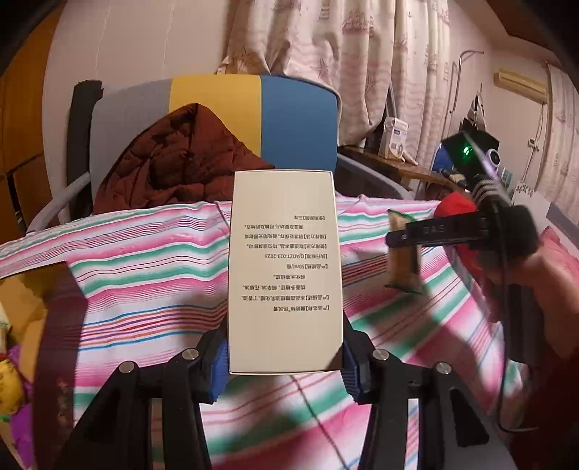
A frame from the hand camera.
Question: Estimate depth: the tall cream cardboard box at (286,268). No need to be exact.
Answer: 4 inches

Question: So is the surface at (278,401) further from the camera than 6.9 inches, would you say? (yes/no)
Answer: no

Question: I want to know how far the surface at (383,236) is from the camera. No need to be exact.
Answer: 14 inches

